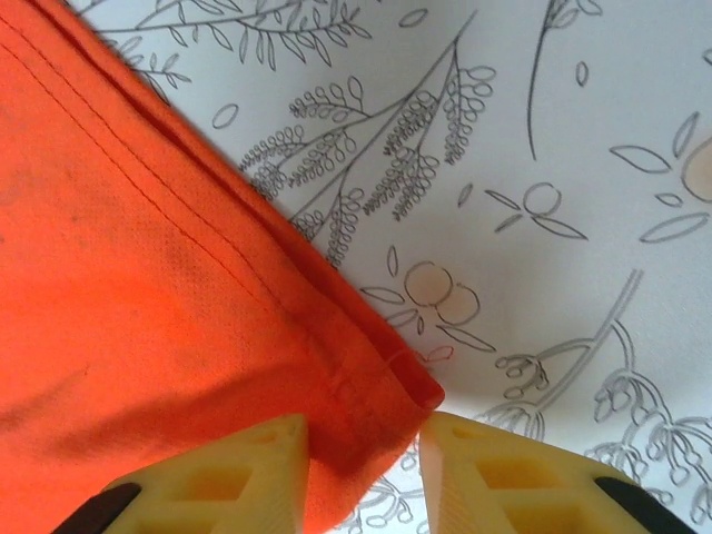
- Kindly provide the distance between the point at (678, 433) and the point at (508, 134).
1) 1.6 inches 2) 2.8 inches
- 2
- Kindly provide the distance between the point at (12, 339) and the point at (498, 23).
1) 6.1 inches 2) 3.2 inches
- 1
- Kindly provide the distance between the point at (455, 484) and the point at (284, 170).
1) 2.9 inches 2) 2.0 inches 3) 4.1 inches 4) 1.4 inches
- 1
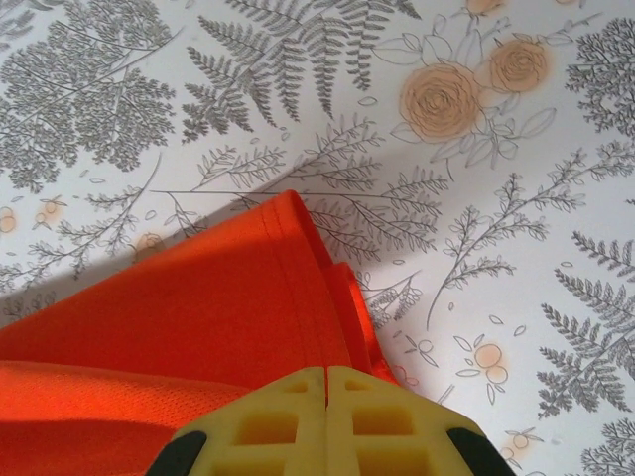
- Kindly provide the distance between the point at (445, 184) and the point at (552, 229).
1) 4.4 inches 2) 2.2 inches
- 2
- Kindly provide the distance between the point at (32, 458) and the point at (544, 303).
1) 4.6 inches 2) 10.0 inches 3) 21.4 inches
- 2
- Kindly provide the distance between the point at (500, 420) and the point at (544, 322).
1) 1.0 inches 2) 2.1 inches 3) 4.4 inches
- 2
